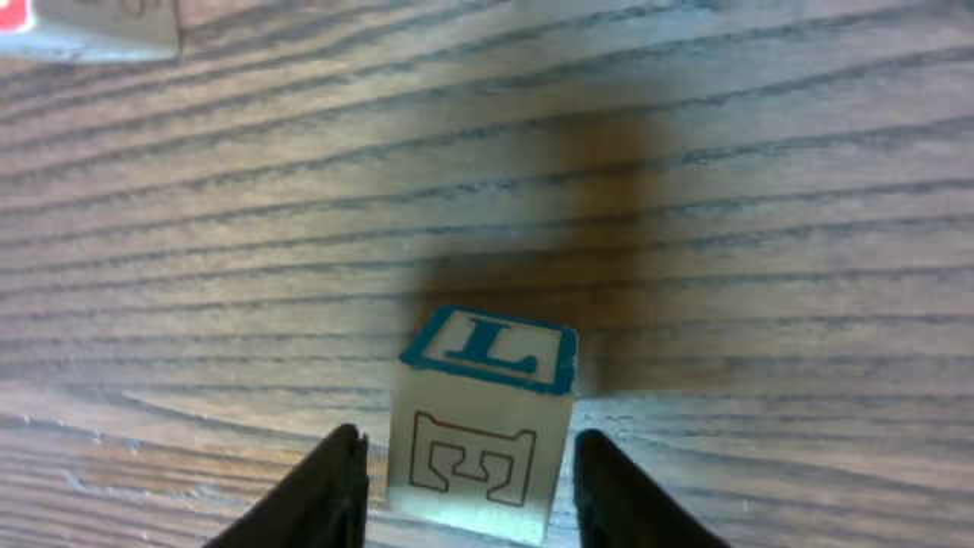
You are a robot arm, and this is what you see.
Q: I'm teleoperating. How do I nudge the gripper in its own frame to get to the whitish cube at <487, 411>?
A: 0.0 in right / 0.7 in up / 0.3 in back.
